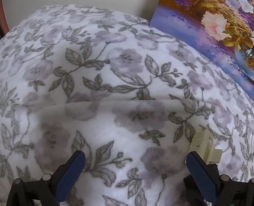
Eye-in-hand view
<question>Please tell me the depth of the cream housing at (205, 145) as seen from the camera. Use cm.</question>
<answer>13.4 cm</answer>
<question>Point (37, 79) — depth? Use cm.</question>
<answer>17.0 cm</answer>
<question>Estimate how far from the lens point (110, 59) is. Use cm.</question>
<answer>20.5 cm</answer>
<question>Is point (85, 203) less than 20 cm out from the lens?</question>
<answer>yep</answer>
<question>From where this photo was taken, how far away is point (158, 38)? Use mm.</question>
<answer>255 mm</answer>
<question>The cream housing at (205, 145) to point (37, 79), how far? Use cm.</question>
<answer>28.4 cm</answer>
